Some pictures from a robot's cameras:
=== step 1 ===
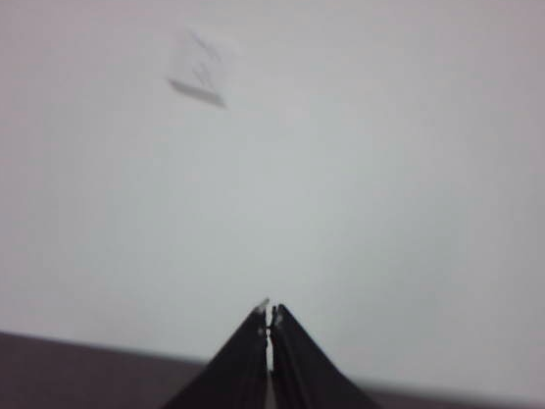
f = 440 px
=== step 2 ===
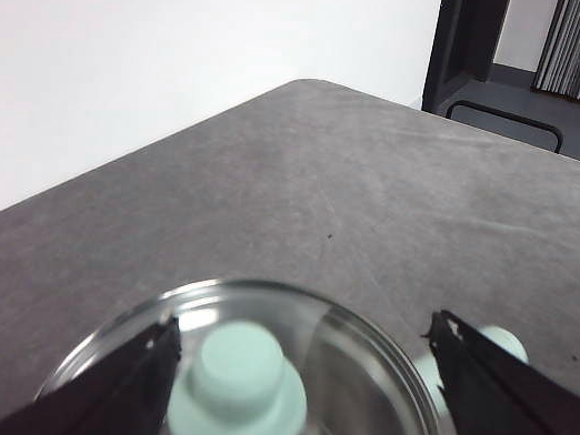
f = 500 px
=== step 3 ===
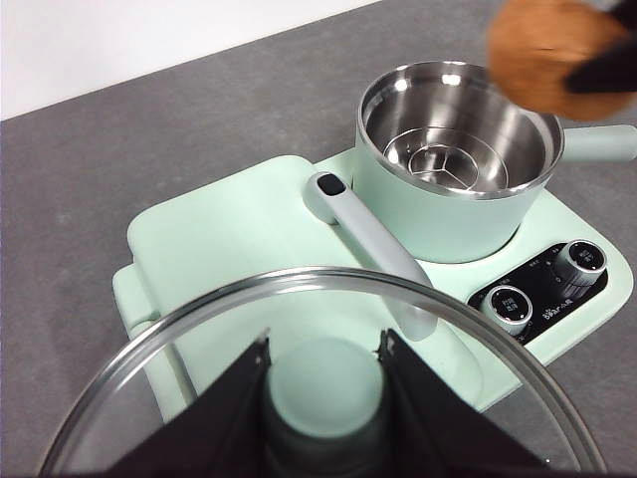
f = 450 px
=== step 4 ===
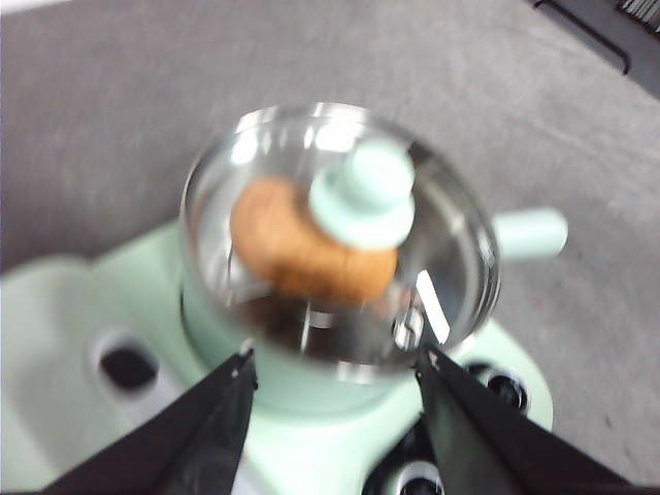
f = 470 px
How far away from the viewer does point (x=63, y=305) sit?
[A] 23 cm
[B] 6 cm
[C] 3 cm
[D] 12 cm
[A] 23 cm
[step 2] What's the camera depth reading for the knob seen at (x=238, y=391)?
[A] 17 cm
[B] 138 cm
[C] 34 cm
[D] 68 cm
[A] 17 cm
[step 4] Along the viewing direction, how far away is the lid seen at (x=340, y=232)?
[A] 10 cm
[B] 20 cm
[B] 20 cm
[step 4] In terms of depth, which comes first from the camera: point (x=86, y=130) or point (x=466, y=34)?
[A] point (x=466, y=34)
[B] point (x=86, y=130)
[B] point (x=86, y=130)
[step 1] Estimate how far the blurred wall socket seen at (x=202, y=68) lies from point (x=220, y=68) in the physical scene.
3 cm.
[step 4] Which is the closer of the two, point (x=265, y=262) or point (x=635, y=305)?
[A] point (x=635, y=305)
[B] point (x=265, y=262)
[B] point (x=265, y=262)
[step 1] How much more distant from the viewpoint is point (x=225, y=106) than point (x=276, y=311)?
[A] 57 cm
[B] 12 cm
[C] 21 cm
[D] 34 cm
[A] 57 cm
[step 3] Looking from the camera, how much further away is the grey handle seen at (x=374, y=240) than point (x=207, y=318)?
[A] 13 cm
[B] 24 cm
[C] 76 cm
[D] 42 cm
[A] 13 cm
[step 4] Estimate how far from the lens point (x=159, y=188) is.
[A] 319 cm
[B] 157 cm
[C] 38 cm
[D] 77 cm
[C] 38 cm
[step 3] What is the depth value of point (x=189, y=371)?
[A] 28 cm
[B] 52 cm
[A] 28 cm
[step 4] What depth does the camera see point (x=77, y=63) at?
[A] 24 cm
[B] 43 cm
[B] 43 cm
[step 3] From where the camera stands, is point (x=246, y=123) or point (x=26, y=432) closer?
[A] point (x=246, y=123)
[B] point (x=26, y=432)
[B] point (x=26, y=432)
